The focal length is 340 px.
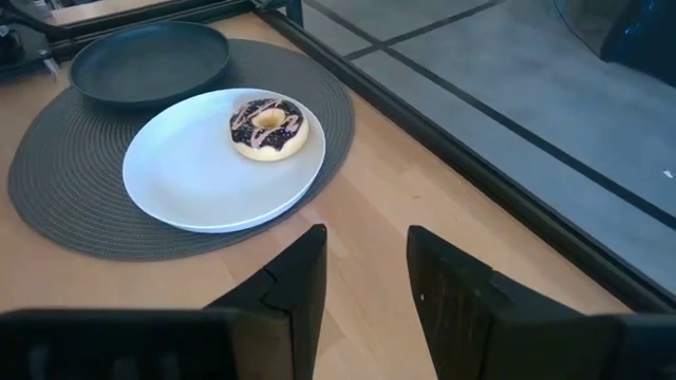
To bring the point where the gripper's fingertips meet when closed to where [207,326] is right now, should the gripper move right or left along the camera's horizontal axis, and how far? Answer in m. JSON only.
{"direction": "left", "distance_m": 0.024}

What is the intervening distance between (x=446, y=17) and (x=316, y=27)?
1022 millimetres

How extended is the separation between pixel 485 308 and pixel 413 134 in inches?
13.53

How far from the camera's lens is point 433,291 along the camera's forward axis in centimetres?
8.5

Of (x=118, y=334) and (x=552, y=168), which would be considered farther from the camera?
(x=552, y=168)

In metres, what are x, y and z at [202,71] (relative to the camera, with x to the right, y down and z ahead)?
(-0.184, -0.158, 0.454)

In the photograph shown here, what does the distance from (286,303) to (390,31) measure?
8.897 ft

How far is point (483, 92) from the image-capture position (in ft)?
6.58

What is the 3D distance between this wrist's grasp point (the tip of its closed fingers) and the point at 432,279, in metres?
0.03

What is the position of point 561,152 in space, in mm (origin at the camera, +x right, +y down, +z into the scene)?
(1084, -183, 1673)

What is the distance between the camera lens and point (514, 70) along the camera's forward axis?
2.16 meters

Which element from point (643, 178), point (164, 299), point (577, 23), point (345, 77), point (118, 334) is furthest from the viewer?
point (577, 23)

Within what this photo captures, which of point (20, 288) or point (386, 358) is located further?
point (20, 288)

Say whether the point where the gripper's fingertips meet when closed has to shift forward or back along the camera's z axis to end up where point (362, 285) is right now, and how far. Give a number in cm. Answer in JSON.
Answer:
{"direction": "forward", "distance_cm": 16.8}

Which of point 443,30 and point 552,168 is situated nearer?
point 552,168

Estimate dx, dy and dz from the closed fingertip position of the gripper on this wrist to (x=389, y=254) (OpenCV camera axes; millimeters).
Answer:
(31, 37, 186)

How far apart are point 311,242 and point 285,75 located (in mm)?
417

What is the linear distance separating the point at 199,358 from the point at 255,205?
28.5 centimetres

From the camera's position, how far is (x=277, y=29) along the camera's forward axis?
1.818 ft

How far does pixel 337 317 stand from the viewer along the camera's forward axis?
0.26 metres

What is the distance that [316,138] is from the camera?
356mm

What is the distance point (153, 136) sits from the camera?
1.184ft

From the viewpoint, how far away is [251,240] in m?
0.30

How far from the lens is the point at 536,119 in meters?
1.84

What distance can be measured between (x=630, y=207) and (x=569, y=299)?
1.61 metres

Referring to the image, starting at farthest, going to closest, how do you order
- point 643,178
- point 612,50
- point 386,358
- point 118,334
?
point 612,50
point 643,178
point 386,358
point 118,334

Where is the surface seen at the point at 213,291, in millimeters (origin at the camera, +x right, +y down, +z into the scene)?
(-101, 81, 272)
